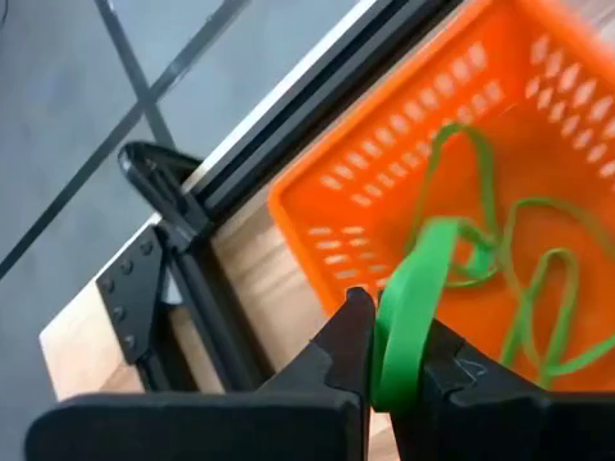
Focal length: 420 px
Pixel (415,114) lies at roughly 6.0 inches from the camera.
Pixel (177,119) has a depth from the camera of 60.3 inches.
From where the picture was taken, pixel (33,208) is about 78.4 inches away.
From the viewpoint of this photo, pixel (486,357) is 2.6 inches away.
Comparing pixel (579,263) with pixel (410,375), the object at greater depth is pixel (579,263).
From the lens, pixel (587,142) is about 5.5 inches away.
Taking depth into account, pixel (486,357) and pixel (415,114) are 4.3 inches apart.
